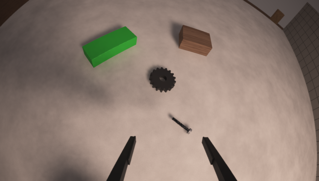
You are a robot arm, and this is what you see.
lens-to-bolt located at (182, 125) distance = 19.9 centimeters
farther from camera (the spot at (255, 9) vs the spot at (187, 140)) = the spot at (255, 9)
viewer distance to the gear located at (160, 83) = 22.0 centimeters
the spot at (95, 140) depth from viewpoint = 16.9 centimeters
